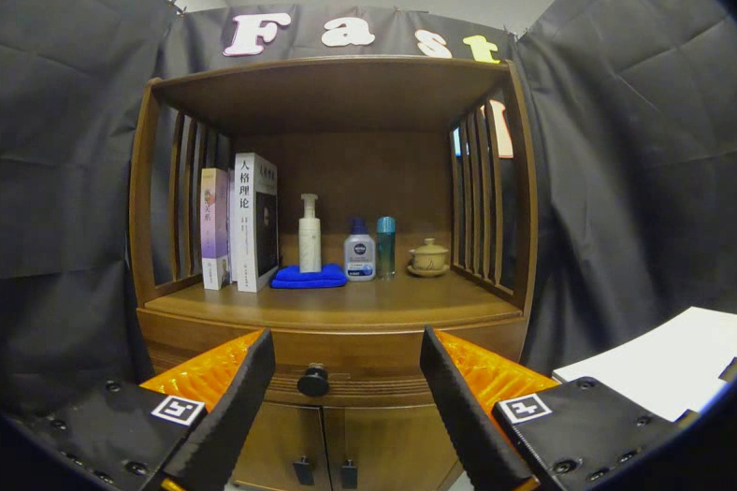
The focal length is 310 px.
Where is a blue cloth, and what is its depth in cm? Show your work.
Pixel: (289, 278)
Opposite edges: (271, 278), (344, 275)
Apparent size = sqrt((344 - 271)^2 + (278 - 275)^2) = 73 px
True size: about 13.2 cm
Depth = focal length * true size / apparent size = 310 * 13.2 / 73 = 56.1 cm
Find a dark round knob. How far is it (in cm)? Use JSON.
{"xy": [313, 381], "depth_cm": 30.9}
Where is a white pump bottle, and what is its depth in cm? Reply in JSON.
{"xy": [310, 224], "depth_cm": 59.9}
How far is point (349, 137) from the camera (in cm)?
70.9
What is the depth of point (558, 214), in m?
0.938
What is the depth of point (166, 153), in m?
0.841
